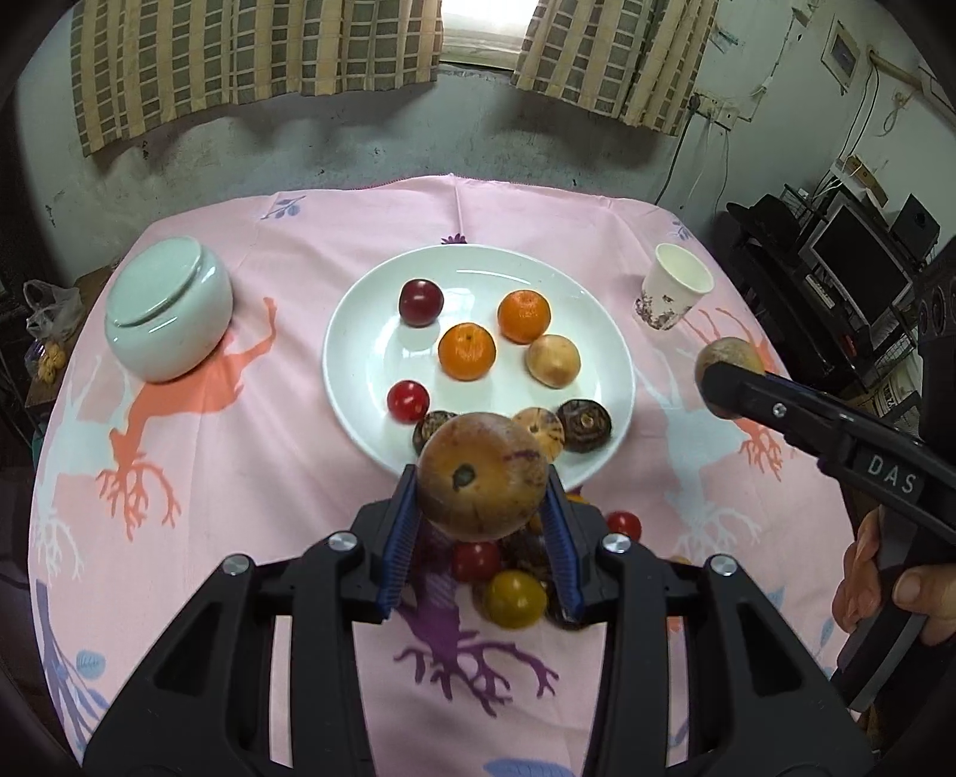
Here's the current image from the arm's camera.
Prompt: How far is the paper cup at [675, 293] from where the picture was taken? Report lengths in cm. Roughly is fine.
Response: 32 cm or so.

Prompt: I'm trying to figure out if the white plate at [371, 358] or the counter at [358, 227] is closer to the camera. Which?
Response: Closer: the white plate

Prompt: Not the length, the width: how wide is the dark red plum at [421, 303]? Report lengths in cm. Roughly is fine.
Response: Looks like 4 cm.

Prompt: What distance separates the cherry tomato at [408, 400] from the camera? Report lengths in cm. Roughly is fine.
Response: Roughly 25 cm from the viewpoint.

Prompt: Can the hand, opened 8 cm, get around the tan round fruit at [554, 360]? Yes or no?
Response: yes

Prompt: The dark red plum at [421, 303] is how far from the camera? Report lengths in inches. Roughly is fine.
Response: I'd estimate 12 in.

